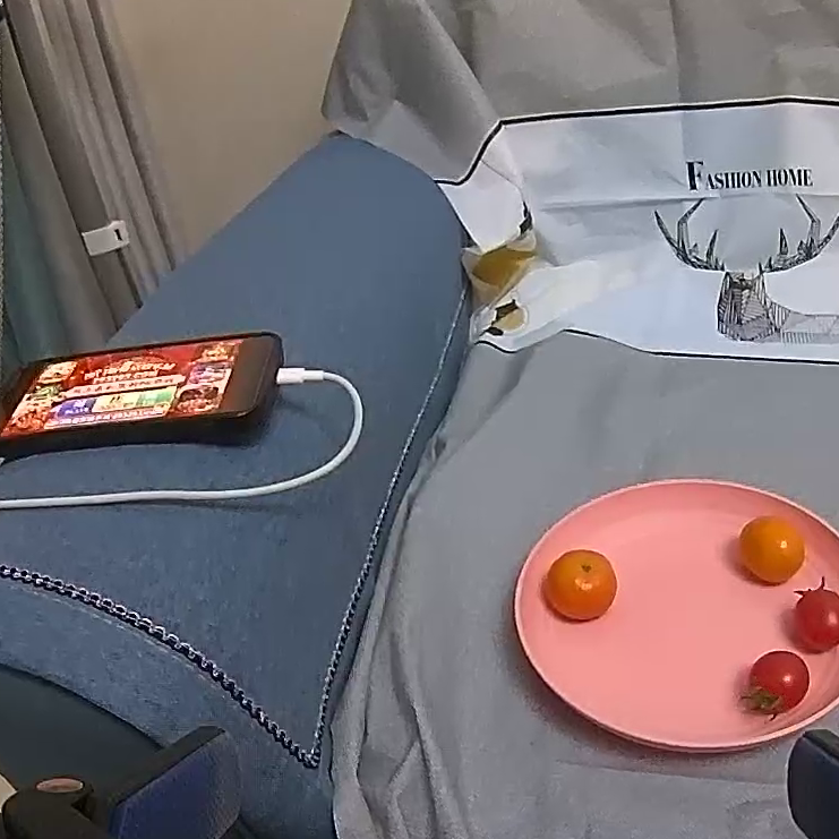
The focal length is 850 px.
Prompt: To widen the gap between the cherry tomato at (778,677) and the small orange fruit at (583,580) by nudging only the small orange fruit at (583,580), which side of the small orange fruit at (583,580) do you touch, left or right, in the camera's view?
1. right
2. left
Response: 1.

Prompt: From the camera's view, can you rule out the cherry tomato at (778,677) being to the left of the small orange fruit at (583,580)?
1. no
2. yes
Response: 2.

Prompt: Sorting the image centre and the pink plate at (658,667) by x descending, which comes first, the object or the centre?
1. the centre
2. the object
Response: 2.

